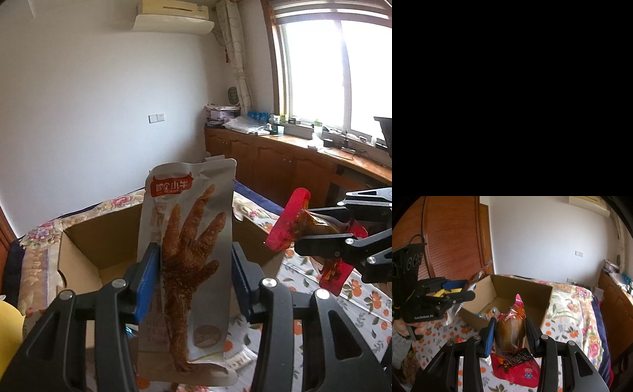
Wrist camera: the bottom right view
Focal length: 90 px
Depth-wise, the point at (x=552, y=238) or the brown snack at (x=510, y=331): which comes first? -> brown snack at (x=510, y=331)
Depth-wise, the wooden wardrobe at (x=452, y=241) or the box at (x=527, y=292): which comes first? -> box
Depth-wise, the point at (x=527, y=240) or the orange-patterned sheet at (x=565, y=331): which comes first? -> orange-patterned sheet at (x=565, y=331)
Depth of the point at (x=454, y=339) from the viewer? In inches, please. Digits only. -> 11.0
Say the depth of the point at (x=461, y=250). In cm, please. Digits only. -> 81.2
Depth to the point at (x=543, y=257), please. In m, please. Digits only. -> 1.667
